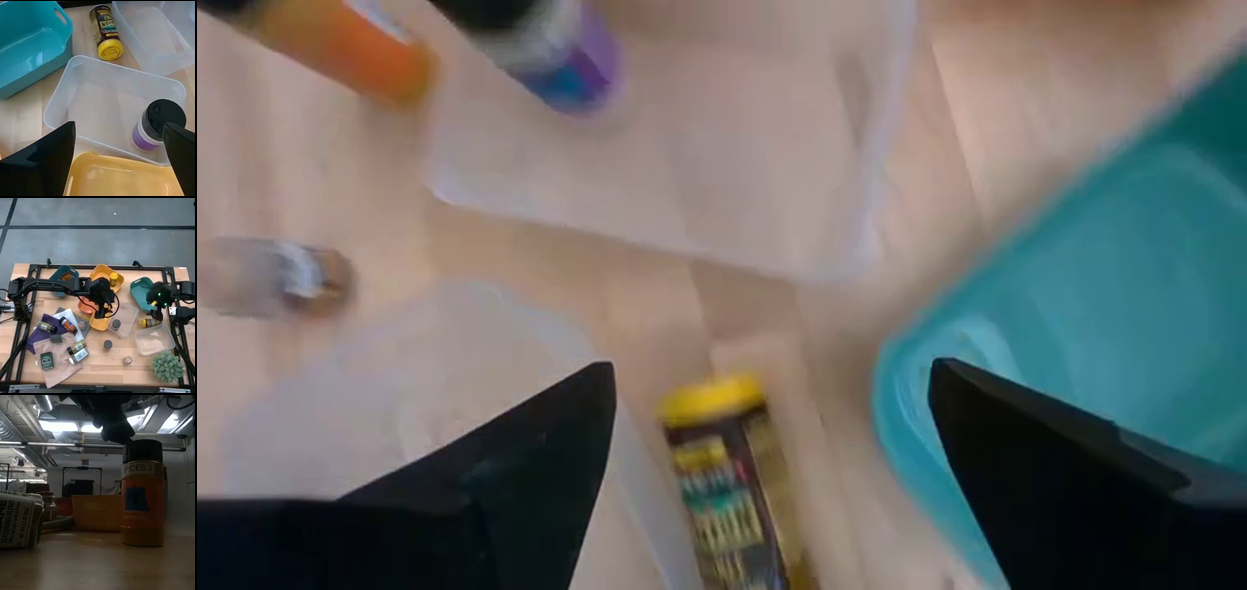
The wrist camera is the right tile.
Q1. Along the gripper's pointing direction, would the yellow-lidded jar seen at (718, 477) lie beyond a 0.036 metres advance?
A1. yes

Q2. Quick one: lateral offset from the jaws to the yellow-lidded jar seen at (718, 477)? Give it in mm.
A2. left 11 millimetres

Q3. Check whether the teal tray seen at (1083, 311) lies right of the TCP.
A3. yes

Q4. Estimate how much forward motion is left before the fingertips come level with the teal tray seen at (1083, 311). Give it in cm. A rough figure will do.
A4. 13 centimetres

